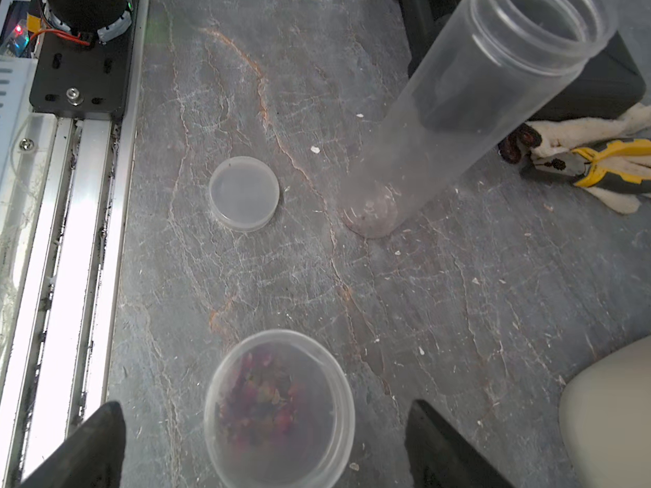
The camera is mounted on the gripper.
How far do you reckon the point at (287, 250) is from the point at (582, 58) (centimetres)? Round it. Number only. 19
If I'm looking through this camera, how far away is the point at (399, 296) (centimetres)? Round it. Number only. 29
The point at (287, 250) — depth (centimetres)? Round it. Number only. 27
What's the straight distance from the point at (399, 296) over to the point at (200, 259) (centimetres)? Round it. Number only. 16
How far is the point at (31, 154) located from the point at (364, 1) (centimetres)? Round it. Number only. 36
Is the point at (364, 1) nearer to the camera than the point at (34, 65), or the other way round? point at (34, 65)
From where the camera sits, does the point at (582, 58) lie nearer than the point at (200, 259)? Yes
